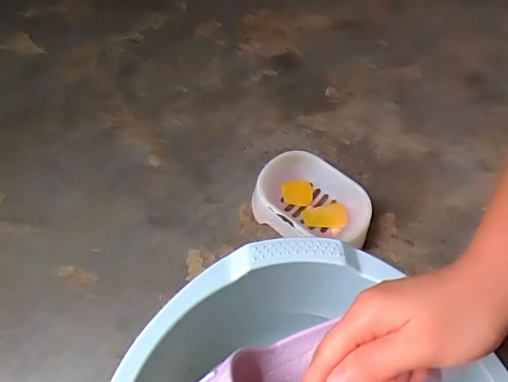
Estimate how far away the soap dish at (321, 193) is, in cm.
57.6
